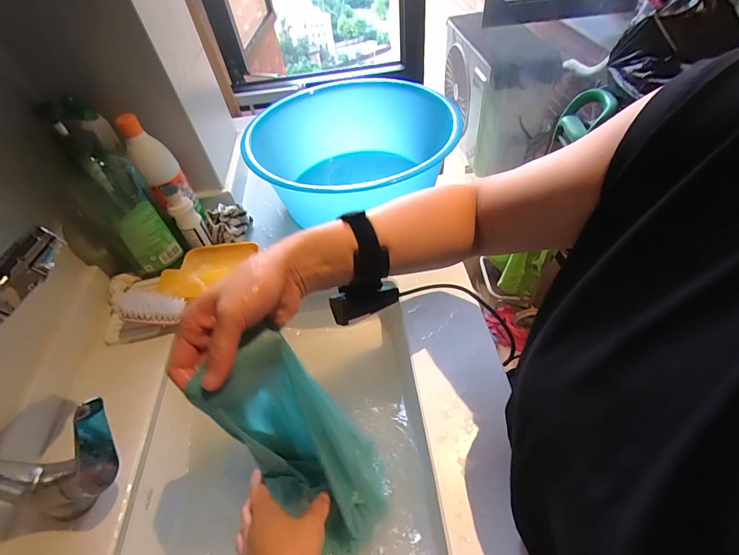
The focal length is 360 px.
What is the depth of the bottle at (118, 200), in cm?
54.1
